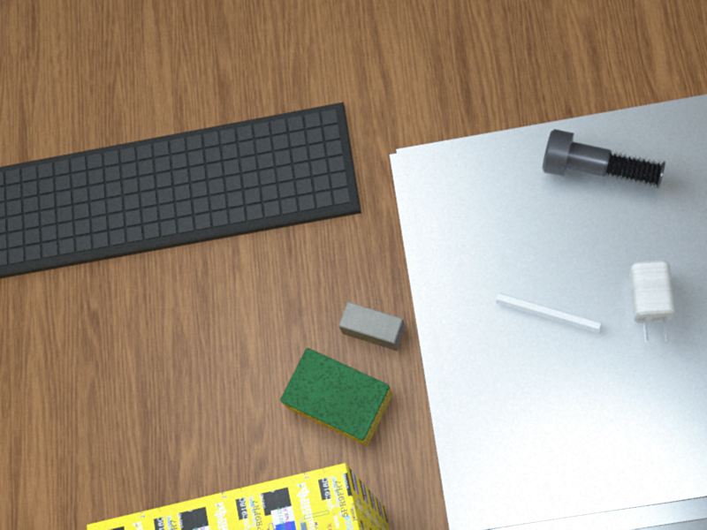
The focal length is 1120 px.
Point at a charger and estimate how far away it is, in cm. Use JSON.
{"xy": [652, 294], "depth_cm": 71.9}
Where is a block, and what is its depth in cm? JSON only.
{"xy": [372, 326], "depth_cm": 112.3}
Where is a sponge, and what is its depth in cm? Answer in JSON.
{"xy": [337, 396], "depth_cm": 110.1}
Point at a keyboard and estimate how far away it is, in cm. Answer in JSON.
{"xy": [177, 190], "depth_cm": 121.7}
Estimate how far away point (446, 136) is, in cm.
121.6
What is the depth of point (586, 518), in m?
0.883
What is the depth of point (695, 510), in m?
0.875
